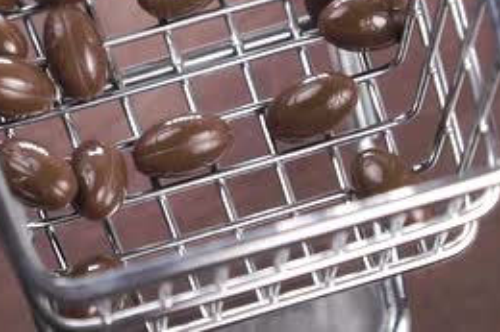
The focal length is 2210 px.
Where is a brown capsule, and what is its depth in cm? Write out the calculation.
Pixel: (181, 144)
Opposite edges: (135, 160), (231, 131)
Size in the image = sqrt((231 - 135)**2 + (160 - 131)**2) = 100 px
Physical size ~ 1.3 cm
Distance = focal length * physical size / size in the image = 2210 * 1.3 / 100 = 28.7 cm
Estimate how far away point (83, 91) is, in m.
0.30
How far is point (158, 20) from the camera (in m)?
0.32
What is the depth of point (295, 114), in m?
0.30
